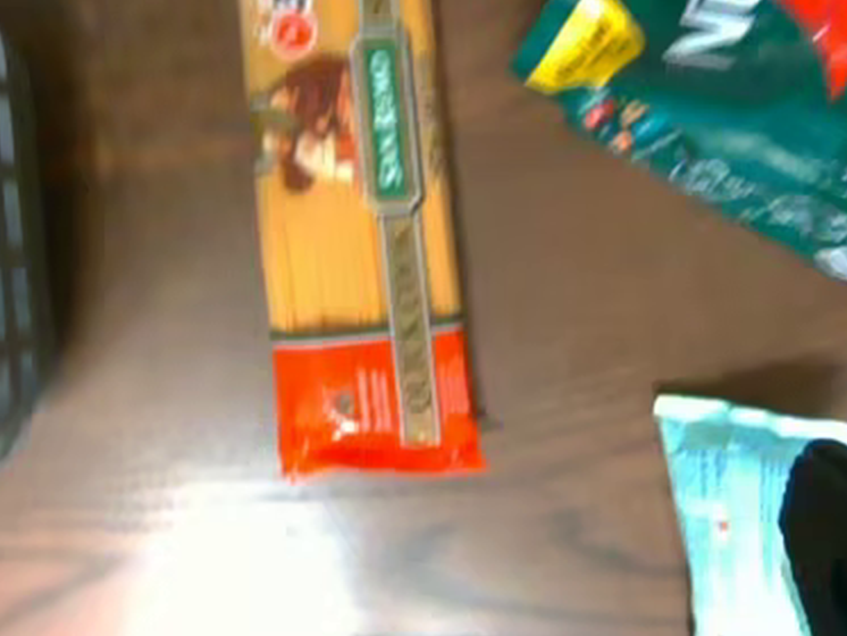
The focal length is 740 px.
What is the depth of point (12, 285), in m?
0.296
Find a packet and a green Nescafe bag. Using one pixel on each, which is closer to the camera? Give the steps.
Packet: at (373, 391), depth ≈ 31.5 cm
Green Nescafe bag: at (827, 37), depth ≈ 26.6 cm
Comparison: 26.6 < 31.5
Answer: green Nescafe bag
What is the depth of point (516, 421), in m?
0.345
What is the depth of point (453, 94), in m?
0.345
